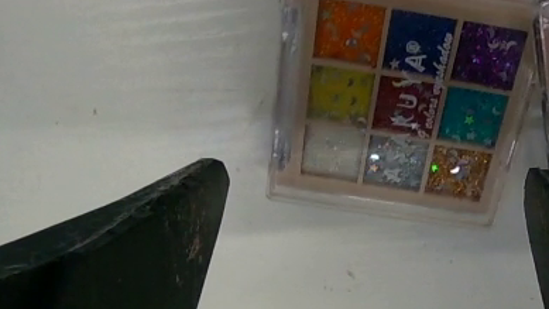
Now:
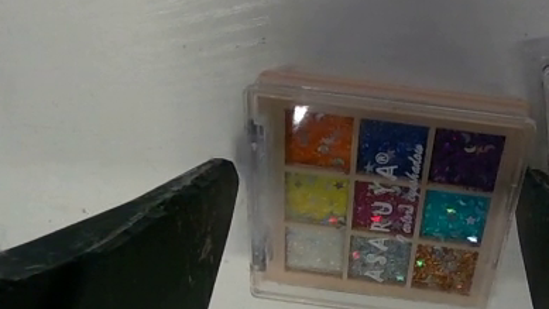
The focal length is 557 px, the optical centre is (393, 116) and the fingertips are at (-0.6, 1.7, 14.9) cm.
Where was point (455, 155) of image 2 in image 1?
[479, 51]
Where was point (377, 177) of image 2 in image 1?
[401, 73]
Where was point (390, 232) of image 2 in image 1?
[411, 129]
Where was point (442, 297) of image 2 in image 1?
[453, 203]
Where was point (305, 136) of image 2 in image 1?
[335, 27]
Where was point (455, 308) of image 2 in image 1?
[465, 214]
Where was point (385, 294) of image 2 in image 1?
[398, 199]
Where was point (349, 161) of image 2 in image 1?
[376, 55]
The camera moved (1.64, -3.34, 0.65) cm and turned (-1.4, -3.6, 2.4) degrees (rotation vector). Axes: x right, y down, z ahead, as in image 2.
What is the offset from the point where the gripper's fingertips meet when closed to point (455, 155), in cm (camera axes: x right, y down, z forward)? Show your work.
In image 1: (479, 51)
Lens distortion: small
Corrected for the turn = (479, 51) rotated by (1.4, 3.6, -2.4) degrees = (512, 32)
Parallax in y = 32 - 155 = -123 px
Pixels from centre = 32 - 116 = -84 px
Depth = (focal length * move down - pixels from centre * move ahead) / parallax = (557 * (-3.34) - (-84) * 0.65) / (-123) = (-1860.38 - (-54.6)) / (-123) = -1805.78 / (-123) = 14.7 cm
Right of the camera = (x - centre x) * depth / focal length = (455 - 393) * 14.7 / 557 = 1.6 cm
Down from the camera = (y - centre y) * depth / focal length = (155 - 116) * 14.7 / 557 = 1.0 cm
Offset = (right, down, depth) - fingertips = (1.6, 1.0, 14.7) - (-0.6, 1.7, 14.9) = (2.2, -0.7, -0.2) cm
Would the fingertips close on that exact spot? maybe
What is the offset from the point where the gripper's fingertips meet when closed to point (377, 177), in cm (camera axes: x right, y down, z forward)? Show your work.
In image 1: (401, 73)
Lens distortion: small
Corrected for the turn = (401, 73) rotated by (1.4, 3.6, -2.4) degrees = (434, 58)
Parallax in y = 58 - 177 = -119 px
Pixels from centre = 58 - 116 = -58 px
Depth = (focal length * move down - pixels from centre * move ahead) / parallax = (557 * (-3.34) - (-58) * 0.65) / (-119) = (-1860.38 - (-37.7)) / (-119) = -1822.68 / (-119) = 15.3 cm
Right of the camera = (x - centre x) * depth / focal length = (377 - 393) * 15.3 / 557 = -0.4 cm
Down from the camera = (y - centre y) * depth / focal length = (177 - 116) * 15.3 / 557 = 1.7 cm
Offset = (right, down, depth) - fingertips = (-0.4, 1.7, 15.3) - (-0.6, 1.7, 14.9) = (0.2, 0.0, 0.4) cm
Would the fingertips close on that exact spot? yes
